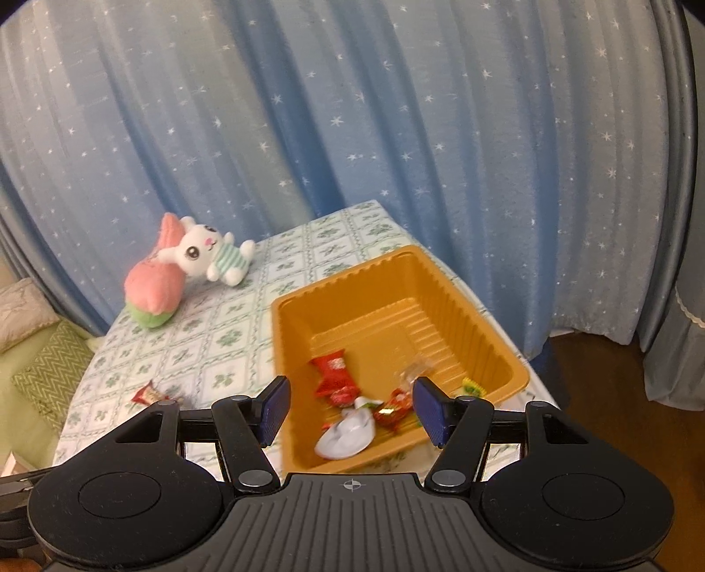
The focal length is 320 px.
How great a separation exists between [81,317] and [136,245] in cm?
63.3

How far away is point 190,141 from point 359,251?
0.580m

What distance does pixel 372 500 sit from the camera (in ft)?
0.171

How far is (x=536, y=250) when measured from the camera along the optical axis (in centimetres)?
80.4

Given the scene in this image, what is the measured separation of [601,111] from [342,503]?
104.1cm

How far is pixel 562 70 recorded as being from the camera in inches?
21.75

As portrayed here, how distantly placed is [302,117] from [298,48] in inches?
7.29

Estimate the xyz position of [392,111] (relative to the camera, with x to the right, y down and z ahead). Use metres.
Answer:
(0.101, -0.472, 0.706)

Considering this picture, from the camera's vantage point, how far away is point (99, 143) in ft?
2.345

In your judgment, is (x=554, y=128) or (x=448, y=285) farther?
(x=554, y=128)

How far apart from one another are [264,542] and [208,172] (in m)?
0.934

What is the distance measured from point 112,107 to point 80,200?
0.364 metres

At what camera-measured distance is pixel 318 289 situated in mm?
432

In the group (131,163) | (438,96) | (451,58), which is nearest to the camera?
(451,58)

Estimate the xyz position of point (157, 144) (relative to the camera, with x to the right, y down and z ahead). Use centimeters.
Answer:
(-53.6, -44.3, 72.3)

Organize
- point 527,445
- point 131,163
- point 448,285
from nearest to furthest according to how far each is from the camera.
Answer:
point 527,445 < point 448,285 < point 131,163

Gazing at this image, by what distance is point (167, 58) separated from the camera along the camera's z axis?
582mm

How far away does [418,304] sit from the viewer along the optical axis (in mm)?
437

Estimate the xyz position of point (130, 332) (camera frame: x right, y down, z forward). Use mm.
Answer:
(-530, 67, 665)

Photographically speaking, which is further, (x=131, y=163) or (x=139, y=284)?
(x=131, y=163)

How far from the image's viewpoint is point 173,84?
637 millimetres

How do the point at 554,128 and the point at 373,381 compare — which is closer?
the point at 373,381

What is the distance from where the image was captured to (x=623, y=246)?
0.787m
